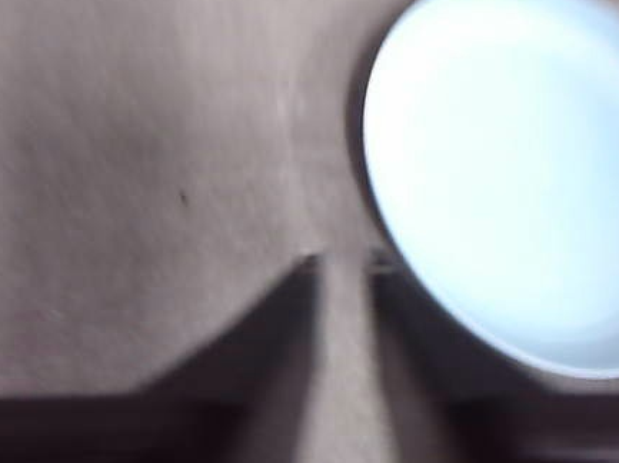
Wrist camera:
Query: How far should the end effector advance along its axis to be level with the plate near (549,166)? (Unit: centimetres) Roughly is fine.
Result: Close to 19 cm.
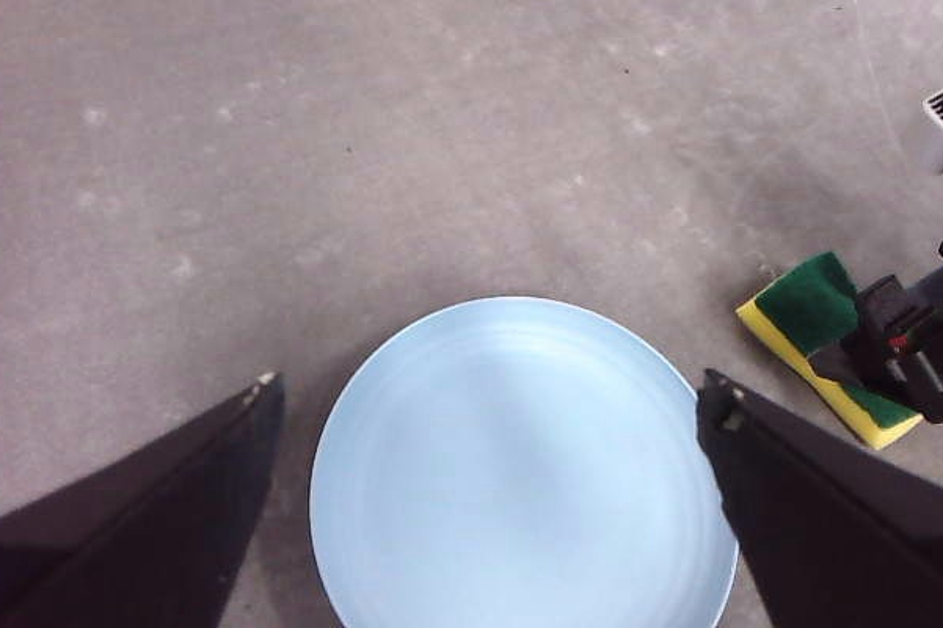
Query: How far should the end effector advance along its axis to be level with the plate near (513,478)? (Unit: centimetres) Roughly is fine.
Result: Close to 18 cm.
